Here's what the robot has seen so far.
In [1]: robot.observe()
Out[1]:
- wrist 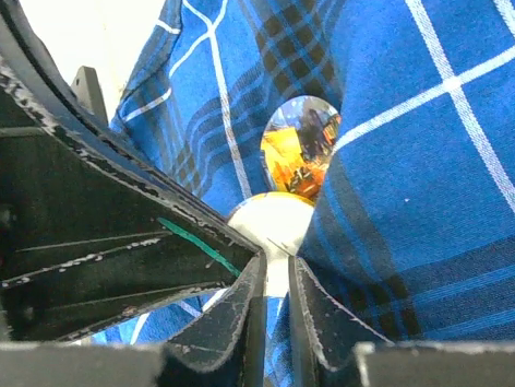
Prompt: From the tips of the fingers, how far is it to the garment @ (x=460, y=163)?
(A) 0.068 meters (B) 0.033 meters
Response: A

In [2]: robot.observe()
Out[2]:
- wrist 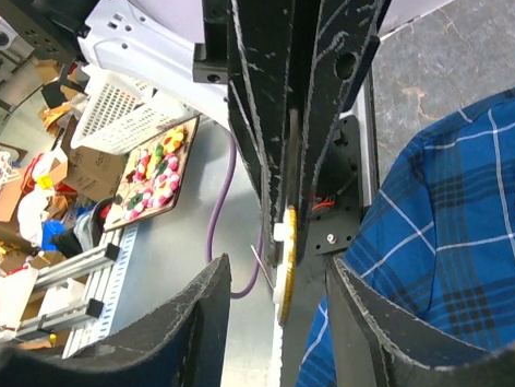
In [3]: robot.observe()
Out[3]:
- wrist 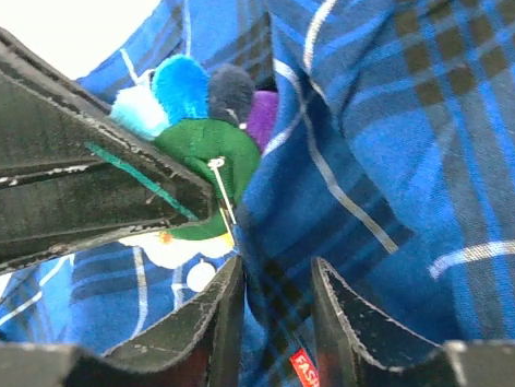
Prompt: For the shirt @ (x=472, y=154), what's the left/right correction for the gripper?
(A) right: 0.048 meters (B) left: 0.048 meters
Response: A

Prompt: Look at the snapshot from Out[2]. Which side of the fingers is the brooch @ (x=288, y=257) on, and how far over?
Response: Right: 0.004 meters

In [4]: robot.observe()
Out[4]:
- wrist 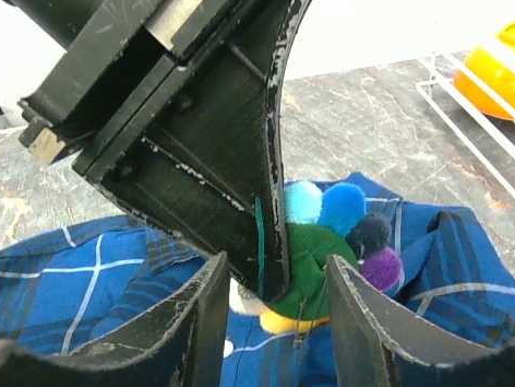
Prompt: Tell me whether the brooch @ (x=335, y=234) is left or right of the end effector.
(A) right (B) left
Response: A

